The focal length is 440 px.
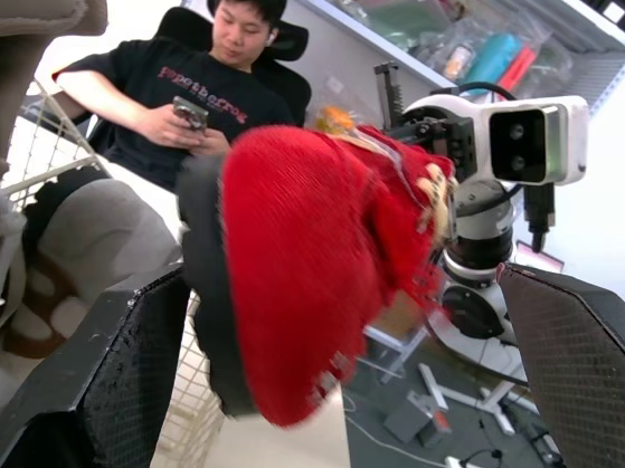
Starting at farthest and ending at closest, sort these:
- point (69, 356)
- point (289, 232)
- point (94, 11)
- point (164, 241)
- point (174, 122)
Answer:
1. point (174, 122)
2. point (164, 241)
3. point (94, 11)
4. point (289, 232)
5. point (69, 356)

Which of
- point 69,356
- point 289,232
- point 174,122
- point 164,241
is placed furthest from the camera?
point 174,122

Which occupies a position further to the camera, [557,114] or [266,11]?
[266,11]

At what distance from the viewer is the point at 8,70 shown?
0.160m

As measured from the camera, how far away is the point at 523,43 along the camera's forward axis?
1359 millimetres

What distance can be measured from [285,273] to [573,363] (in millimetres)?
52

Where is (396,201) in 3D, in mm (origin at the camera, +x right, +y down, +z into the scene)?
(23, -9, 122)

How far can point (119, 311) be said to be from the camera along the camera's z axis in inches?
2.68

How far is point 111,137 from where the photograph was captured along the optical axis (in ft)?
3.308

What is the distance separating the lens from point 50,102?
0.241 metres

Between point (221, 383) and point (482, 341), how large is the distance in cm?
39.4

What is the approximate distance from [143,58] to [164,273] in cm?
114.9

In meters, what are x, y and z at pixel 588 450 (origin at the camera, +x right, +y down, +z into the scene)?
(0.044, 0.035, 0.069)

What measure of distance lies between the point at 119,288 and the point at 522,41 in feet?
5.159

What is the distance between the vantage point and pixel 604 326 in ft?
0.219

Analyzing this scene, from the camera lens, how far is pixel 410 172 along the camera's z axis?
0.472 ft

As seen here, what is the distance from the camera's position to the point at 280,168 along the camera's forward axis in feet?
0.272

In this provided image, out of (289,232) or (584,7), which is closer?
(289,232)

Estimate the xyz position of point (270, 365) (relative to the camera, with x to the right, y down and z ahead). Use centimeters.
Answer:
(-0.8, 2.6, 8.5)

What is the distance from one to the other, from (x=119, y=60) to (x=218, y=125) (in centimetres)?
27.6

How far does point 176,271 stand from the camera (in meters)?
0.081

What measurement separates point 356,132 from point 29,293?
0.162 metres

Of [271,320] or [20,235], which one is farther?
[20,235]
